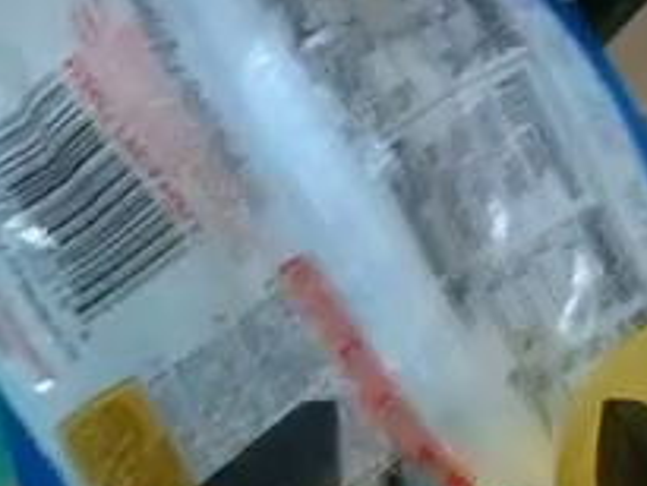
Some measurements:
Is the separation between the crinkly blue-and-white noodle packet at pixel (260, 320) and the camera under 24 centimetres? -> yes
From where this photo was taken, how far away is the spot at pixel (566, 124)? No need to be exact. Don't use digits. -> thirteen centimetres
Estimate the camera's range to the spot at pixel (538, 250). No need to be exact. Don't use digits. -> thirteen centimetres
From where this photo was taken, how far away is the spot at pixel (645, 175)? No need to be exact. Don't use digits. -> thirteen centimetres
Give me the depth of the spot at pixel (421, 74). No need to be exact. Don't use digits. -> fourteen centimetres
